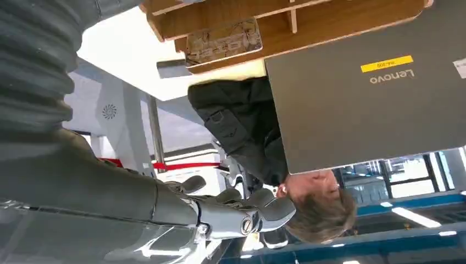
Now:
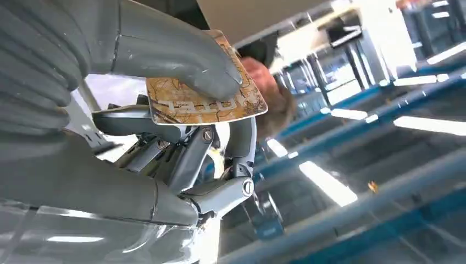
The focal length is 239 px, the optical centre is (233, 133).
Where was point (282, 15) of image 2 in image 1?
[362, 148]
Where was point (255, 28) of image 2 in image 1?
[329, 154]
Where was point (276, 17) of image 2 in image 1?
[354, 148]
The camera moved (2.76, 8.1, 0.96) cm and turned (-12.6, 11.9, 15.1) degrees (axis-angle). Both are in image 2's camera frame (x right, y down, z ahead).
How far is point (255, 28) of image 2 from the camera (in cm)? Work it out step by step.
Match in image 1: (329, 154)
Lens distortion: small
Corrected for the turn = (329, 154) rotated by (12.6, -11.9, -15.1) degrees = (272, 84)
Shift in y = 84 - 28 = 56 px
Pixels from centre = 84 - 133 = -49 px
Depth = (focal length * move down - pixels from centre * move ahead) / shift = (239 * 8.1 - (-49) * 0.96) / 56 = (1935.9 - (-47.04)) / 56 = 1982.94 / 56 = 35.4 cm
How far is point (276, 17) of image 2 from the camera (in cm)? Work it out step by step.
Match in image 1: (354, 148)
Lens distortion: small
Corrected for the turn = (354, 148) rotated by (12.6, -11.9, -15.1) degrees = (292, 72)
Shift in y = 72 - 17 = 55 px
Pixels from centre = 72 - 133 = -61 px
Depth = (focal length * move down - pixels from centre * move ahead) / shift = (239 * 8.1 - (-61) * 0.96) / 55 = (1935.9 - (-58.56)) / 55 = 1994.46 / 55 = 36.3 cm
